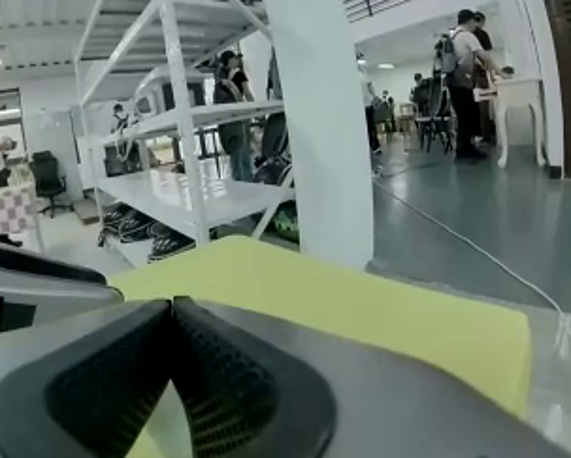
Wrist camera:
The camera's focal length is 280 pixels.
Find the distance between pixel (x=247, y=294) and the camera.
[A] 0.35 m
[B] 0.71 m
[C] 0.24 m
[D] 0.50 m

D

Is the distance from the camera to pixel (x=63, y=210) smaller than the distance from the camera to pixel (x=49, y=10)?
[A] No
[B] Yes

A

I'd like the distance from the camera to pixel (x=172, y=247).
[A] 1.04 m
[B] 1.51 m

B

Depth-wise, pixel (x=2, y=249) or pixel (x=12, y=127): which comes first?
[A] pixel (x=12, y=127)
[B] pixel (x=2, y=249)

B

Please tell me the depth of pixel (x=44, y=125) as seen from the camera.
[A] 1.70 m
[B] 0.90 m
[C] 0.47 m
[D] 3.23 m

D

